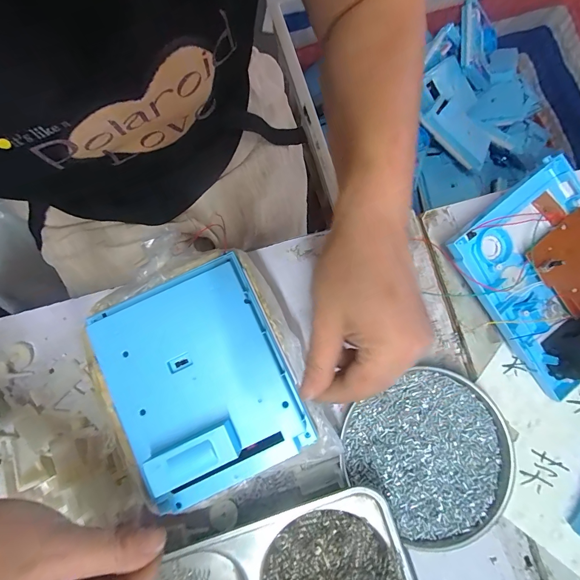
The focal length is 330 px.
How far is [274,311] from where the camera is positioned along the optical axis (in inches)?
10.58

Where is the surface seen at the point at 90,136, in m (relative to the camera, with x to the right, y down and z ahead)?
(-0.115, -0.088, 0.188)

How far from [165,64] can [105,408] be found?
24.2 cm

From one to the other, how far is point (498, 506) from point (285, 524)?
170 mm

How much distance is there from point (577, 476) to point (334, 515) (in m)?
0.210

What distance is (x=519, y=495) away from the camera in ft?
0.898

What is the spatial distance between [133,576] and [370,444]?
0.609ft

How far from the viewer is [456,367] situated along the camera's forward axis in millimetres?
293

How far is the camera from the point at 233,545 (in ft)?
0.807

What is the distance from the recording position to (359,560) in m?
0.238

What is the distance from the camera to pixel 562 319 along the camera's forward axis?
0.926 feet

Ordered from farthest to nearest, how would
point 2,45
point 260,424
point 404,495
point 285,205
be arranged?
point 285,205 → point 404,495 → point 260,424 → point 2,45

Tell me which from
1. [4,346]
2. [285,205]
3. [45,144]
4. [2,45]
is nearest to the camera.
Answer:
[2,45]

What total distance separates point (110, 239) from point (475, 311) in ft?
1.277

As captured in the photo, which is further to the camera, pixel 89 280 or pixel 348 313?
pixel 89 280

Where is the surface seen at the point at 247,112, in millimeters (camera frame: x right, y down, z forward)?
(-49, -203, 375)

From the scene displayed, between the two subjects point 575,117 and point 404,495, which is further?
point 575,117

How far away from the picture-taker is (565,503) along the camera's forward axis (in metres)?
0.270

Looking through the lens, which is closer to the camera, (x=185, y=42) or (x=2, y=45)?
(x=2, y=45)

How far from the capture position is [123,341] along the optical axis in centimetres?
24.6

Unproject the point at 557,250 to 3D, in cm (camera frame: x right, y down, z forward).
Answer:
(22.6, -3.3, 27.6)

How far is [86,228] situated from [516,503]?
0.498m

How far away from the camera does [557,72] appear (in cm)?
93.9
